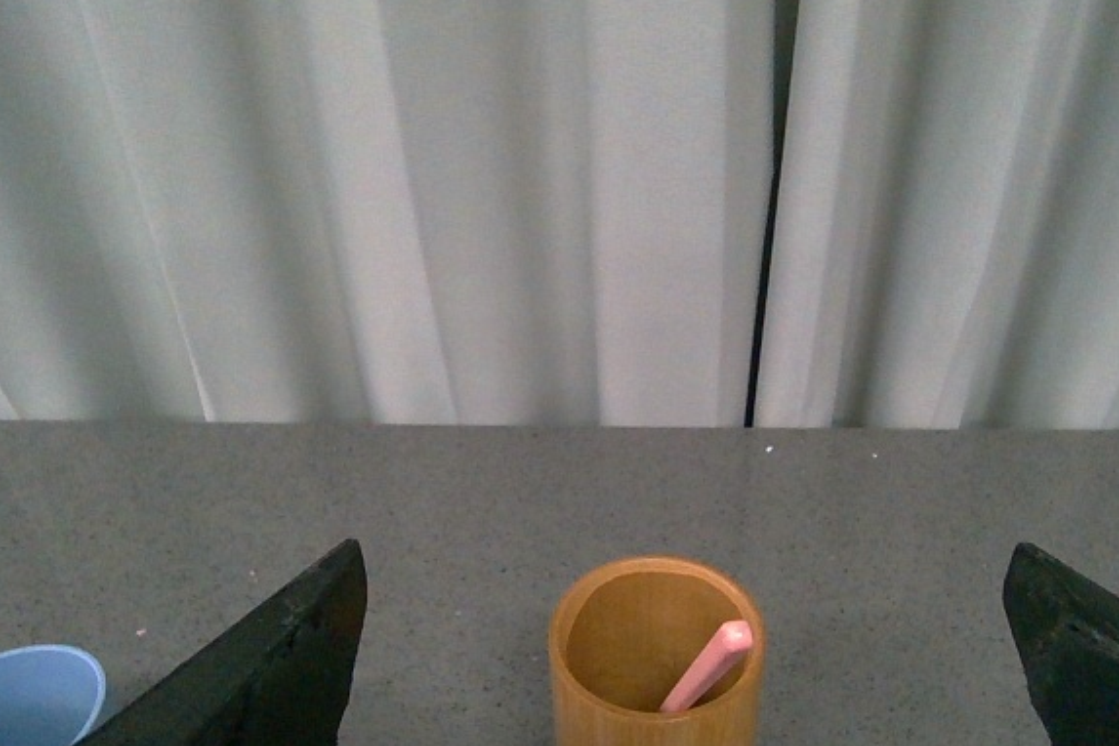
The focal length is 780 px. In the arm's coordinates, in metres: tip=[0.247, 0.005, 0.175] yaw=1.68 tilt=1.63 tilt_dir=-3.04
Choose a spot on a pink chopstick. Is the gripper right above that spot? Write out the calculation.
Pink chopstick: pixel (729, 643)
Spot straight below the gripper: below the image
Offset right in the image ≈ 0.021 m
Offset up in the image ≈ 0.065 m
Image right, in the arm's axes = (cos(yaw), sin(yaw)) = (cos(1.68), sin(1.68)) = (-0.109, 0.994)
Image up, in the arm's axes = (-sin(yaw), cos(yaw)) = (-0.994, -0.109)
Move = offset right × image right + offset up × image up = 0.021 × (-0.109, 0.994) + 0.065 × (-0.994, -0.109) = (-0.067, 0.014) m
Target = tip + move = (0.247, 0.005) + (-0.067, 0.014) = (0.180, 0.019) m
Length of the move = √((-0.067)² + 0.014²) = 0.068 m
Lined up (within 0.02 m)? 0.068 ≥ 0.02, so no
